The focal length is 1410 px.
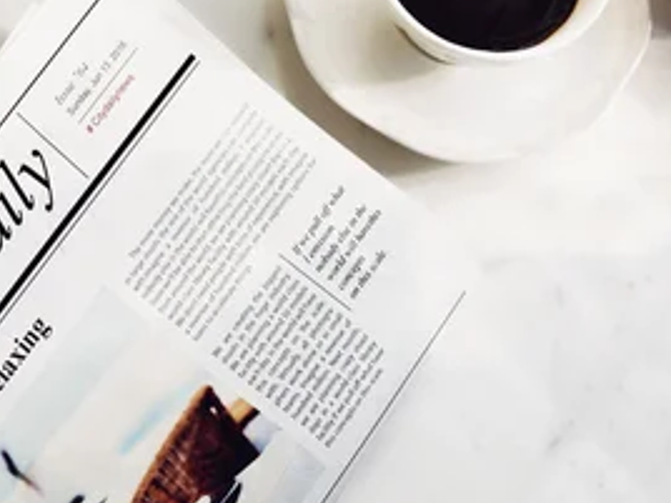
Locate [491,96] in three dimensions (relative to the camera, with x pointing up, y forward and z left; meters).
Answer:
(0.07, 0.67, -0.07)

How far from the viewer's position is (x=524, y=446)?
67cm

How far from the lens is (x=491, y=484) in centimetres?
67

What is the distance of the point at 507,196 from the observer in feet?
2.26

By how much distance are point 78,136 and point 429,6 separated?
0.17 m

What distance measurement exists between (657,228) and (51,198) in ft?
0.97

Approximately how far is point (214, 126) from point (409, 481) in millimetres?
188

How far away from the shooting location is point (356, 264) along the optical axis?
66 cm

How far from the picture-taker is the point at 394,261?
66cm

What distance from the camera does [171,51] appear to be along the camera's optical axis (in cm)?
65

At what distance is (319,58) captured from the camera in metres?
0.66

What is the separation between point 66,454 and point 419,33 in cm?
24

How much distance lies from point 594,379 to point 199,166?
214 mm

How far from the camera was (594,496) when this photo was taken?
0.67m

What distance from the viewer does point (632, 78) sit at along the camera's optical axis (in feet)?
2.32

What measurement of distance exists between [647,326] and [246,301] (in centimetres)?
20

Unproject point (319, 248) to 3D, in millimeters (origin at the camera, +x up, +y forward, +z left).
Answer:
(1, 656, 8)

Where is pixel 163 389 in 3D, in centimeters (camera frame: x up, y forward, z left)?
(-6, 63, 8)
